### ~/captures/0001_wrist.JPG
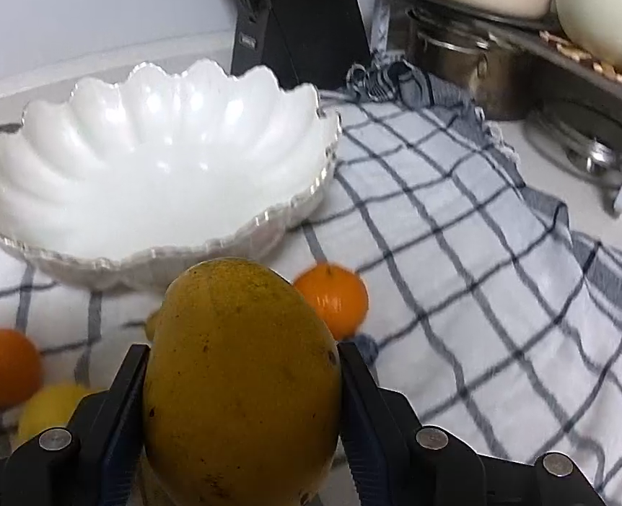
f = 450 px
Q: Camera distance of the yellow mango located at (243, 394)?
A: 8.7 cm
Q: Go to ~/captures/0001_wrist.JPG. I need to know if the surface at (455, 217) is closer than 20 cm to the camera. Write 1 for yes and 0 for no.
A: 0
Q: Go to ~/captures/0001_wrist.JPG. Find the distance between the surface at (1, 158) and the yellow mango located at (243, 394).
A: 33.2 cm
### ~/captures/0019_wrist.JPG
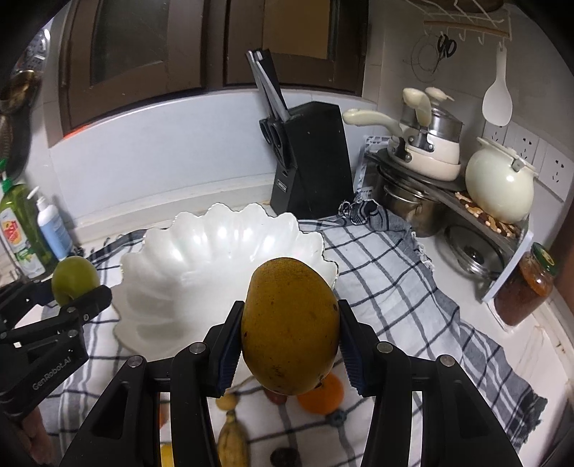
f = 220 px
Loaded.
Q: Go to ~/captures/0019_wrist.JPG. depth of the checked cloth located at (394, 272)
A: 34.2 cm
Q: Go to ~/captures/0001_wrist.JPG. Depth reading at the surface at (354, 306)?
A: 24.8 cm
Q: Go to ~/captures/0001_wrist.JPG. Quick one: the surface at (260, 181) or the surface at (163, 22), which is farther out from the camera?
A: the surface at (163, 22)
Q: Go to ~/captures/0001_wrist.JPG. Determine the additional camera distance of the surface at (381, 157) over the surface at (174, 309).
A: 31.8 cm
